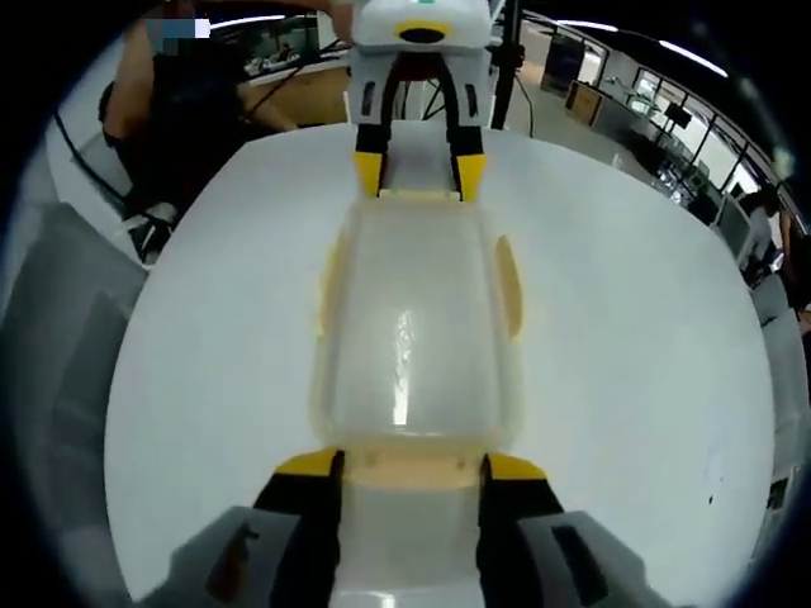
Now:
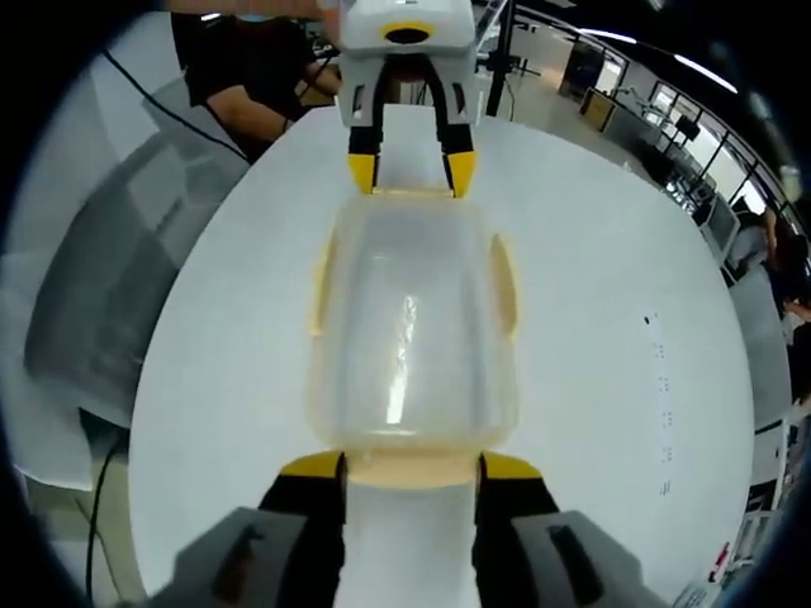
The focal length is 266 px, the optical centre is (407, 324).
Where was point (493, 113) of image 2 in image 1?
[499, 121]
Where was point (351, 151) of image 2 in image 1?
moved
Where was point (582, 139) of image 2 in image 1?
[574, 136]
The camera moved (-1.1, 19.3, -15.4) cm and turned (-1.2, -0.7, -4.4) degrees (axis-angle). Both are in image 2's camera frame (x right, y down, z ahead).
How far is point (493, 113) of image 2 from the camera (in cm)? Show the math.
Same point in image 1: (499, 121)
Lens distortion: too large to triangulate
Depth by eye ≈ 60.8 cm
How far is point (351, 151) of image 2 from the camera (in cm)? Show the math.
Same point in image 1: it moved, so can't triangulate
Depth by eye ≈ 16.1 cm
